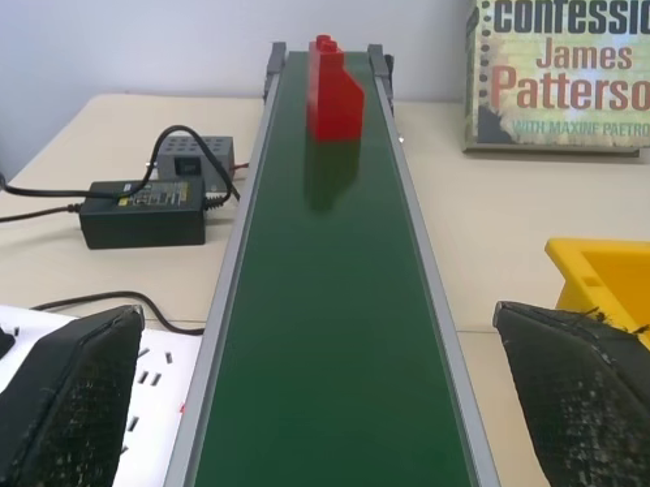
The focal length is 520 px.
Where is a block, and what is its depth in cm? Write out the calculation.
Position in the image: (335, 95)
Opposite edges: (336, 43), (336, 139)
Apparent size = 139 - 43 = 96 px
True size ≈ 6.2 cm
Depth = focal length * true size / apparent size = 520 * 6.2 / 96 = 33.6 cm
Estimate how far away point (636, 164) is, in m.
0.49
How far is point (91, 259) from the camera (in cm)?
37.5
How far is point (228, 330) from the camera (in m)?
0.20
